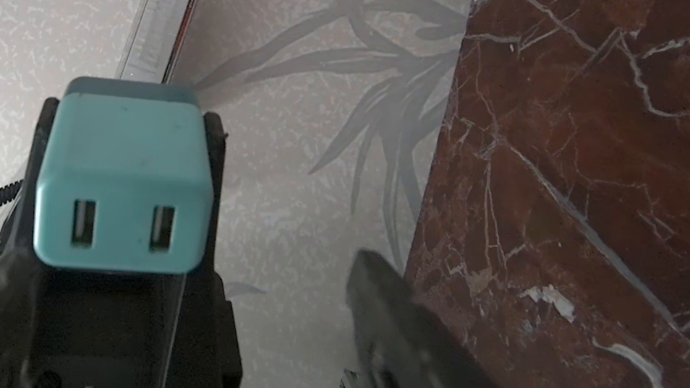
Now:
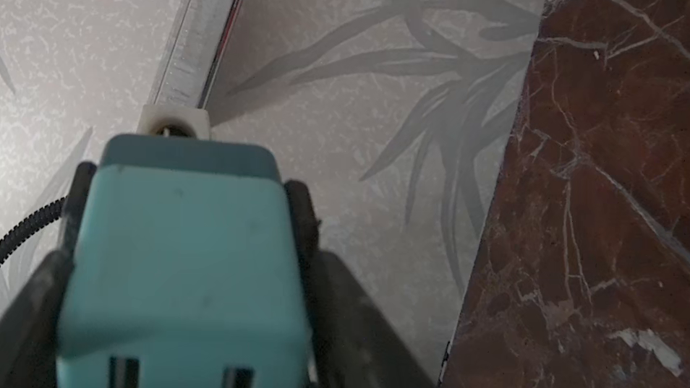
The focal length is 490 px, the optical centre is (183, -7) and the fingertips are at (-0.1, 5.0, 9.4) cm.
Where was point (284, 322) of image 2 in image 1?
[196, 176]
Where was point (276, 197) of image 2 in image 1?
[195, 112]
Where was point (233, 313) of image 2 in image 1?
[161, 170]
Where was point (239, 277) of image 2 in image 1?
[166, 151]
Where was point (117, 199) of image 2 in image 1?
[80, 110]
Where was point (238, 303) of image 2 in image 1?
[165, 165]
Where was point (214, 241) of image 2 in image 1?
[147, 140]
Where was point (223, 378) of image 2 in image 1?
[153, 219]
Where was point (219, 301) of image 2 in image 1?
[152, 163]
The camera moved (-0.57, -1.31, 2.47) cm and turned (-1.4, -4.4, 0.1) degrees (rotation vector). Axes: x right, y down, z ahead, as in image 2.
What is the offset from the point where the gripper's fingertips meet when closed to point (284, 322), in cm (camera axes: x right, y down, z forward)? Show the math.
Match in image 1: (196, 176)
Lens distortion: small
With the camera's turn undone = (196, 176) rotated by (1.4, 4.4, -0.1) degrees = (234, 163)
Shift in y = 163 - 322 = -159 px
Pixels from centre = 163 - (-7) = 170 px
Depth = (focal length * move down - pixels from centre * move ahead) / shift = (490 * (-1.31) - 170 * 2.47) / (-159) = (-641.9 - 419.9) / (-159) = -1061.8 / (-159) = 6.7 cm
Right of the camera: about 1.4 cm
Down from the camera: about 4.2 cm
From the fingertips = (right, down, depth) - fingertips = (1.4, 4.2, 6.7) - (-0.1, 5.0, 9.4) = (1.5, -0.8, -2.7) cm
Between the fingers? no
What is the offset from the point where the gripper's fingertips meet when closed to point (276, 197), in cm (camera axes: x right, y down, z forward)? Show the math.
Match in image 1: (195, 112)
Lens distortion: small
With the camera's turn undone = (195, 112) rotated by (1.4, 4.4, -0.1) degrees = (233, 100)
Shift in y = 100 - 197 = -97 px
Pixels from centre = 100 - (-7) = 107 px
Depth = (focal length * move down - pixels from centre * move ahead) / shift = (490 * (-1.31) - 107 * 2.47) / (-97) = (-641.9 - 264.29) / (-97) = -906.19 / (-97) = 9.3 cm
Right of the camera: about 1.8 cm
Down from the camera: about 3.7 cm
From the fingertips = (right, down, depth) - fingertips = (1.8, 3.7, 9.3) - (-0.1, 5.0, 9.4) = (1.9, -1.3, -0.1) cm
Between the fingers? maybe
